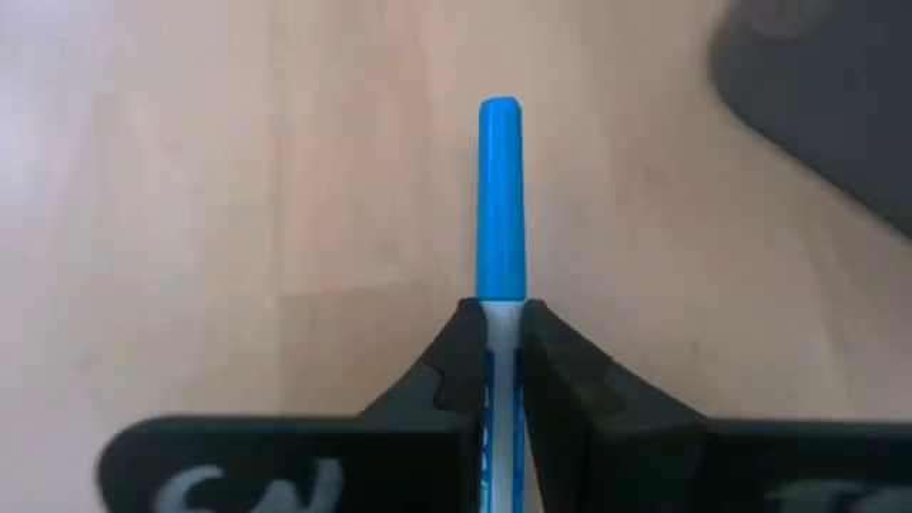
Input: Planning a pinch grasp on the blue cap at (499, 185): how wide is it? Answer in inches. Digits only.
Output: 0.4
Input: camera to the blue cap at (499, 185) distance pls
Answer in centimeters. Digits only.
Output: 10.6
